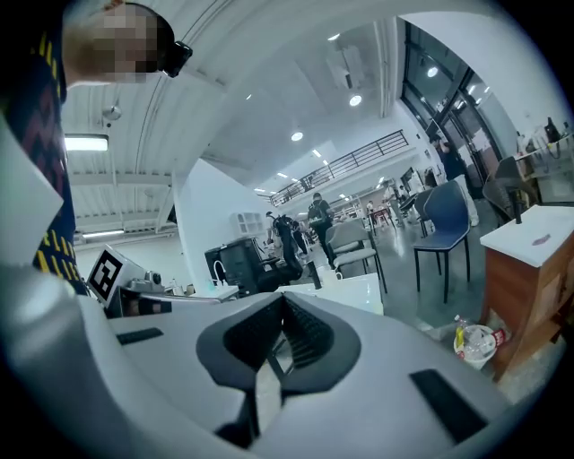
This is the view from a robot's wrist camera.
From the camera's viewpoint, is point (353, 238) closer in than point (257, 171)? -> yes
Estimate the camera's range to point (340, 120). (Unit: cm) A rough figure will do. Answer in a sentence. -> The depth is 488 cm.
I'd like to know the distance between point (307, 201) and point (169, 168). (Unit: cm) A rough figure will do. Tell me briefly. -> About 554 cm apart.
I want to know how far point (307, 201) is from the camera. (Unit: cm) A rough figure will do. Tell me briefly. -> Close to 642 cm.
Would you say point (385, 133) or point (360, 232) is farther from the camera? Answer in a sentence. -> The farther one is point (385, 133).
